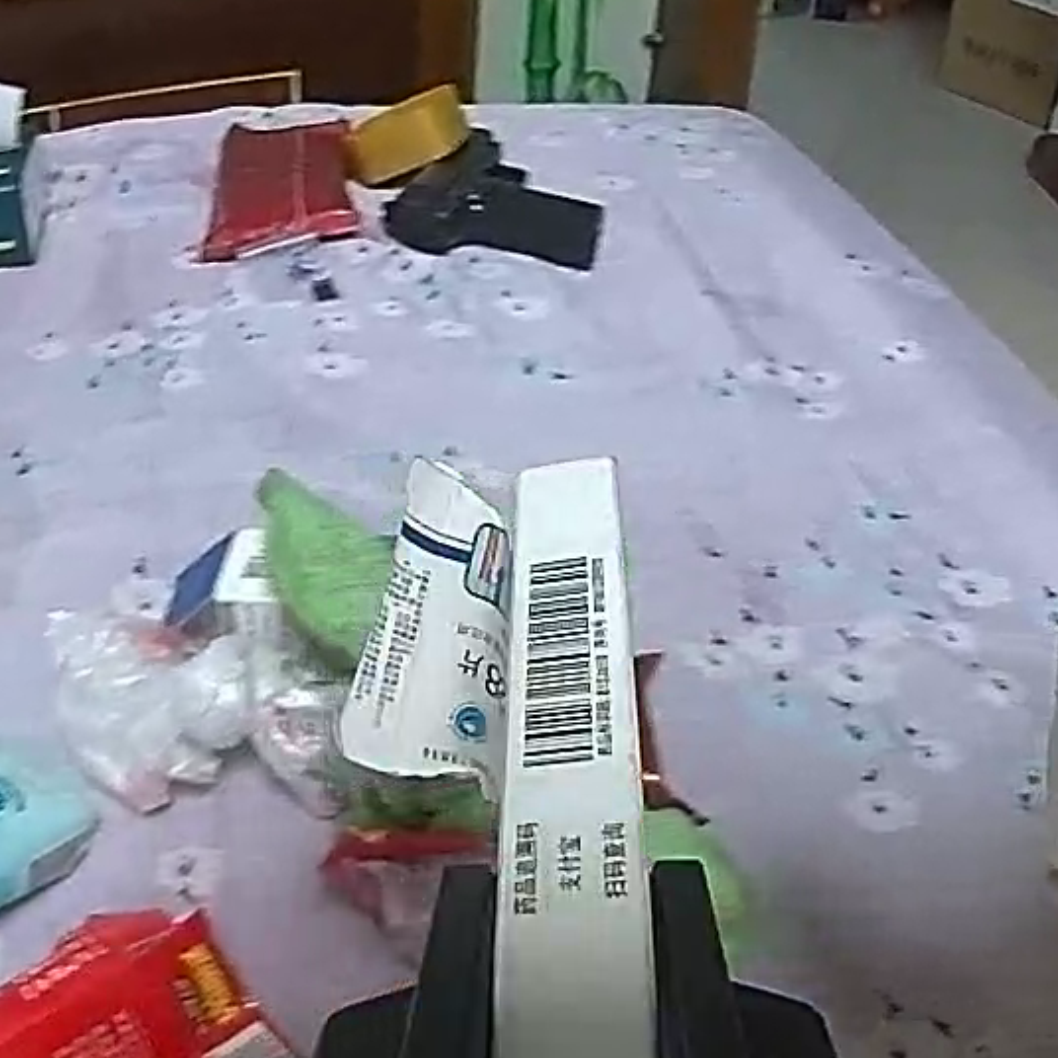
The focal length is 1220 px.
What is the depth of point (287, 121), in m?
0.715
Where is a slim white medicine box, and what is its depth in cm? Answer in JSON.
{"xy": [567, 774], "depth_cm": 12.0}
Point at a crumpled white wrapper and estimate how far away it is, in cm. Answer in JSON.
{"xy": [435, 632], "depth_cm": 15.4}
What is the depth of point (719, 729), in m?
0.371
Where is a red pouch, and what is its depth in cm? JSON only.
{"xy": [281, 188], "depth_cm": 62.9}
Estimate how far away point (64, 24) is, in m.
0.816
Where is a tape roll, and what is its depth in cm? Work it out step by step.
Position in the image: (409, 135)
Edges: (348, 156), (466, 115)
Span in the image = sqrt((466 - 348)^2 + (156 - 115)^2) = 125 px
Actual span ≈ 7.1 cm
Distance from the camera = focal length * actual span / span in the image = 1220 * 7.1 / 125 = 69.3 cm
